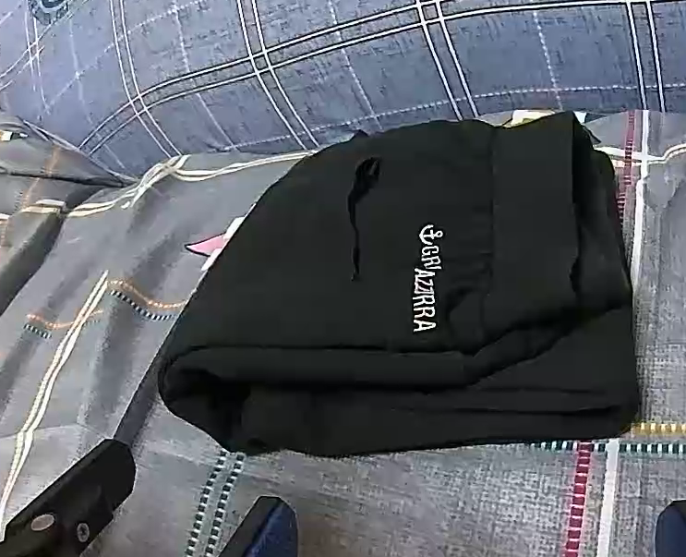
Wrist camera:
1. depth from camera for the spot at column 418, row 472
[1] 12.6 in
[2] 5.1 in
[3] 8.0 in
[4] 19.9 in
3
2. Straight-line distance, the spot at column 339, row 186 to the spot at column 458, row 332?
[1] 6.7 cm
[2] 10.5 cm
2
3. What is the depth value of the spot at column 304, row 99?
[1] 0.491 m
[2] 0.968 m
1
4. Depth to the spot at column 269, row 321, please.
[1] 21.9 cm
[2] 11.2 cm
1
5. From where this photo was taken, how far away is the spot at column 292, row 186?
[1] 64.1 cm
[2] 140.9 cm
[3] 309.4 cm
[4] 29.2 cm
4
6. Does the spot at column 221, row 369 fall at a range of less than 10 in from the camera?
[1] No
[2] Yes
2
